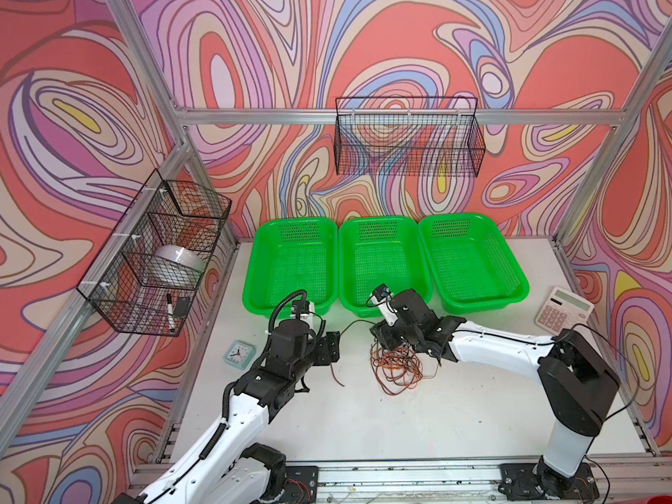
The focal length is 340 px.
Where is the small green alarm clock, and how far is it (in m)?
(238, 354), 0.919 m
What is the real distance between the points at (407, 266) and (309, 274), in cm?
32.7
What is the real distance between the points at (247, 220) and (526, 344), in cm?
102.0
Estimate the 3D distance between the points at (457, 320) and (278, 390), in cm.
34.8
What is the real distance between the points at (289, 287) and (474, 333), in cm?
66.6
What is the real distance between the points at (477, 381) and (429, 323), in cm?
31.0
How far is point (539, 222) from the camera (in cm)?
125.7
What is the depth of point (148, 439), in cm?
80.7
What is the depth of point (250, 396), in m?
0.548
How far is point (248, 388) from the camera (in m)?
0.561
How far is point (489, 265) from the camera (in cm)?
115.5
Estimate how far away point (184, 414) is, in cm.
84.7
